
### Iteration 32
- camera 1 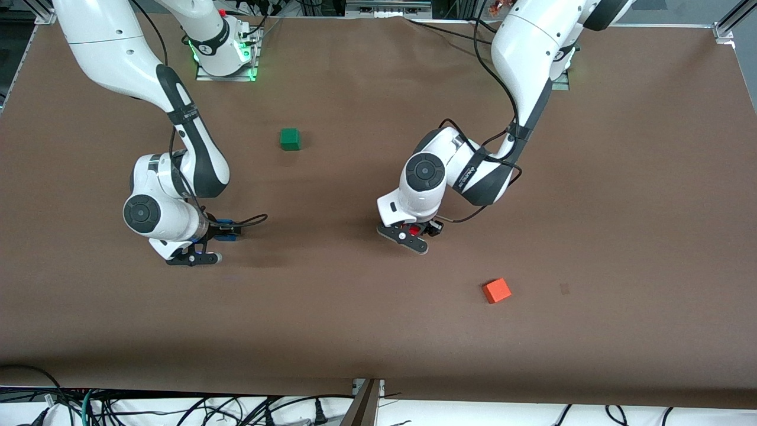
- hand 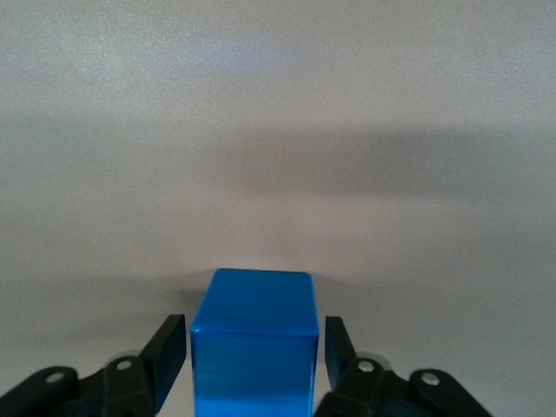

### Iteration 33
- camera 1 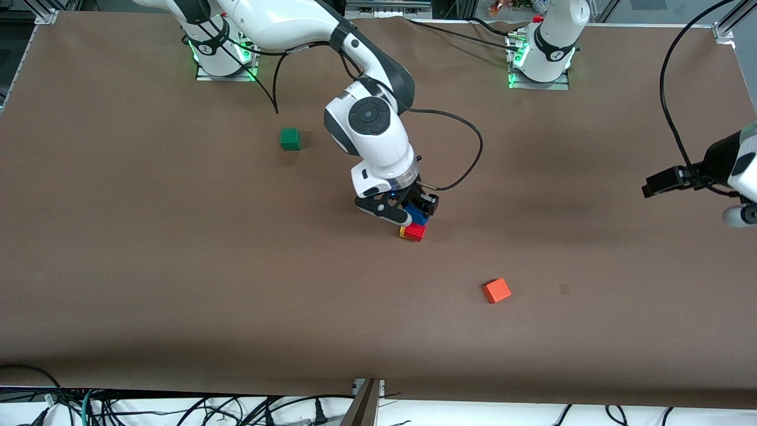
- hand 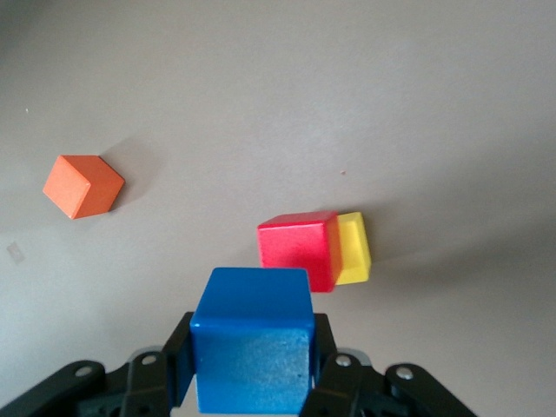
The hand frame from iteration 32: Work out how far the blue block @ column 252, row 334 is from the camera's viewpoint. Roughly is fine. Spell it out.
five inches
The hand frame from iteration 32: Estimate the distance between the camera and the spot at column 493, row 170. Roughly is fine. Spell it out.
six inches
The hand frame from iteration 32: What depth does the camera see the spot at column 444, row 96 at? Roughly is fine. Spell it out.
six inches
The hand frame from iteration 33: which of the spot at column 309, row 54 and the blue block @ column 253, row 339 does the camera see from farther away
the spot at column 309, row 54
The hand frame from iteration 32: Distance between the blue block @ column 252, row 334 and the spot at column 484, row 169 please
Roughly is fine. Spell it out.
five inches
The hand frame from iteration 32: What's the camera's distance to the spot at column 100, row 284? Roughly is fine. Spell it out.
seven inches
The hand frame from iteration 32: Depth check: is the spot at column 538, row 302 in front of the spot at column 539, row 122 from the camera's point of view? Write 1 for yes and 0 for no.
0
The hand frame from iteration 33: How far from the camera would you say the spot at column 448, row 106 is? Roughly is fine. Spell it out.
eleven inches
